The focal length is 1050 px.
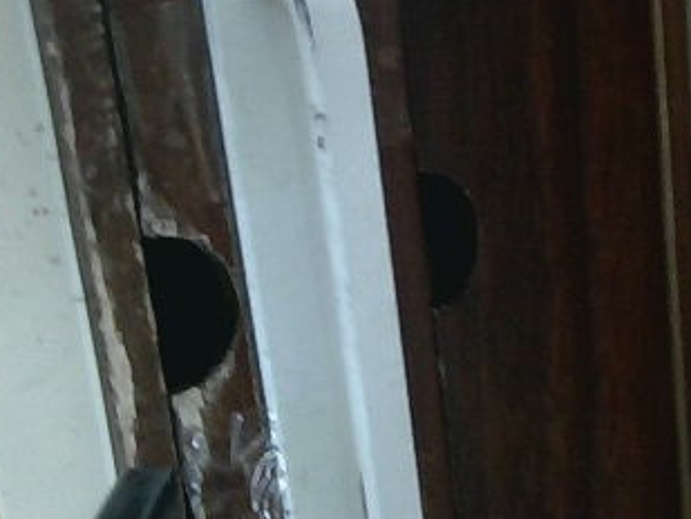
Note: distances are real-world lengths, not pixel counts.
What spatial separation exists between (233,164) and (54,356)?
0.197 feet

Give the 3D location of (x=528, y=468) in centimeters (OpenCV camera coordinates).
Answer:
(5.7, 6.5, 32.5)

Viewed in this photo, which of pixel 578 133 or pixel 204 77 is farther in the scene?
pixel 578 133

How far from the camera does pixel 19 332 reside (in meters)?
0.240

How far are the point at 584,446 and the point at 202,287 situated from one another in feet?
0.481

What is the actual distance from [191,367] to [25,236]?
0.051 m

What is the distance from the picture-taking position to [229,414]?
10.40 inches

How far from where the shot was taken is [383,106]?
10.87 inches

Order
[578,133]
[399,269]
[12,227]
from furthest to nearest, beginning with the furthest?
[578,133] > [399,269] > [12,227]

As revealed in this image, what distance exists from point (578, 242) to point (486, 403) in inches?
2.27

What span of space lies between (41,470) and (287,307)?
0.067 metres

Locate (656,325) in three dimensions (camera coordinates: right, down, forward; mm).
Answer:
(104, 22, 345)

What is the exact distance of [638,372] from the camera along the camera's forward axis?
34.4 cm

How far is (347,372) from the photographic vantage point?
24.7 centimetres

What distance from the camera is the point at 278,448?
0.269m

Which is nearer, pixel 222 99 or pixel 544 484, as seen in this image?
pixel 222 99

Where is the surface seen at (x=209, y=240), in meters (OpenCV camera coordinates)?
(-0.033, -0.005, 0.254)

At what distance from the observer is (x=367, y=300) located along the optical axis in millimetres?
241

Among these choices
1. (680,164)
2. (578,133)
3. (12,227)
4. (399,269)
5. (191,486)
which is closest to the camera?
(12,227)

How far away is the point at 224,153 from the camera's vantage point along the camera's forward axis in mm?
253

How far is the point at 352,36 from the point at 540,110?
0.096 metres

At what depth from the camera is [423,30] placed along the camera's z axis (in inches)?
11.00

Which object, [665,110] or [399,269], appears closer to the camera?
[399,269]
